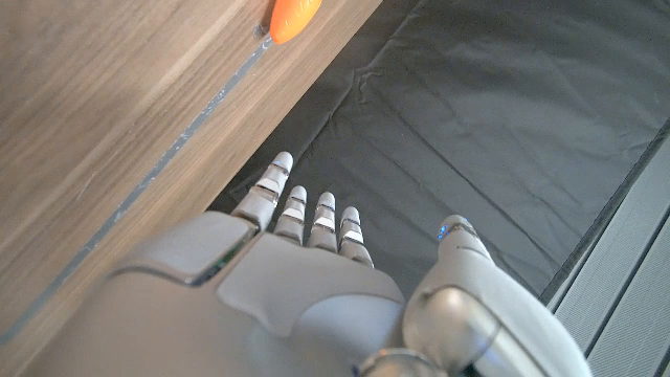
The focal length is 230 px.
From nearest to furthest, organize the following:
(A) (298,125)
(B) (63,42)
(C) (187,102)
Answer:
(B) (63,42)
(C) (187,102)
(A) (298,125)

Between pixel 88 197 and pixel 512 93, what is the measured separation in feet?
2.71

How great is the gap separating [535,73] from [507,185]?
0.28 meters

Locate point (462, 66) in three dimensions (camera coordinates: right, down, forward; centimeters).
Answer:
(32.6, -29.2, 57.5)

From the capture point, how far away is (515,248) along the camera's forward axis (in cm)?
61.8

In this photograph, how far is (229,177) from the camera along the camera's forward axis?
1.614 ft

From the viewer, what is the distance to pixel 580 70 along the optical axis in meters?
0.61

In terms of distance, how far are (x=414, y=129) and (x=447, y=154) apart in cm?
10.5

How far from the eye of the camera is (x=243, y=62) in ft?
0.95

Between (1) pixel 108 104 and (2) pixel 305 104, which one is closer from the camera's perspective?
(1) pixel 108 104

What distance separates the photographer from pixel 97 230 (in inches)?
10.69

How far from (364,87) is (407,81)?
0.11 m

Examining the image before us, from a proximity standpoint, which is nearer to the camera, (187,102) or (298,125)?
(187,102)

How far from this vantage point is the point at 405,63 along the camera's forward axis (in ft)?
1.83

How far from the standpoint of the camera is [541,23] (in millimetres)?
599

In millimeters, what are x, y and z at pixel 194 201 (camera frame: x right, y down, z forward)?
(-257, 13, 437)

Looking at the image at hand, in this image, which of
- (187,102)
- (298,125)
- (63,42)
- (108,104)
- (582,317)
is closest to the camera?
(63,42)

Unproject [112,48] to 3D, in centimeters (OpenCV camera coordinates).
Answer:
(-14.7, -9.1, 15.7)

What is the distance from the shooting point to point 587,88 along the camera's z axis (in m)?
0.62

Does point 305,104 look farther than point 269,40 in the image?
Yes

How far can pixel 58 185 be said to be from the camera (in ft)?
0.62

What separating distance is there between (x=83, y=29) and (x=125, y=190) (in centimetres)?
17.8

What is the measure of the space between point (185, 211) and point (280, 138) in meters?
0.23
